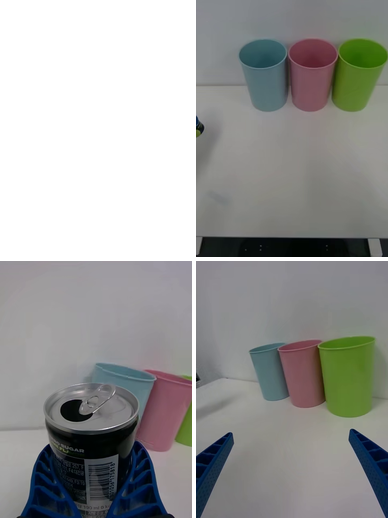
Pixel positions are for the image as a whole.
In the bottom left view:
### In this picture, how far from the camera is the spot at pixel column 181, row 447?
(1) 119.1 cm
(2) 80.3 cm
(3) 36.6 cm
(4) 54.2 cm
4

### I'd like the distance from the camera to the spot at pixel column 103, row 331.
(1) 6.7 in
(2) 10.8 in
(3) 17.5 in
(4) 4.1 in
3

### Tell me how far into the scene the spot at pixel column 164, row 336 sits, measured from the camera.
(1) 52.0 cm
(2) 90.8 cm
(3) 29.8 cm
1

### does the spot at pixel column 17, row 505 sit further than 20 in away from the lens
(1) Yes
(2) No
2

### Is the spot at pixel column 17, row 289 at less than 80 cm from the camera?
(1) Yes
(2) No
1

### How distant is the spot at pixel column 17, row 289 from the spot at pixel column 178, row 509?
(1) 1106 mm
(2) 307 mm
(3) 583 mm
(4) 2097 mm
3

